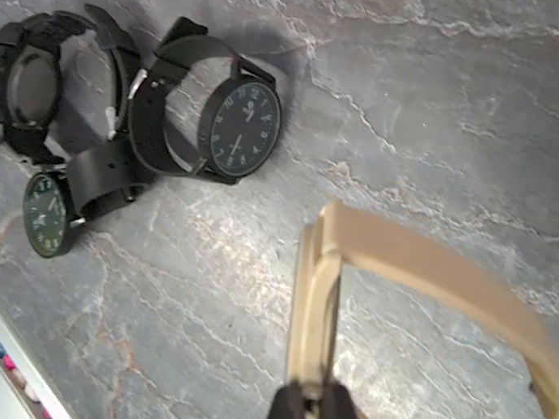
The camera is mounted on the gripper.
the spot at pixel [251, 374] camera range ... 25.0 cm
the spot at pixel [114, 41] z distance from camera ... 24.8 cm
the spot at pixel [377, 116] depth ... 22.2 cm
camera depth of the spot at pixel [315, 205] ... 23.5 cm
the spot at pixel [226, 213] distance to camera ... 25.2 cm
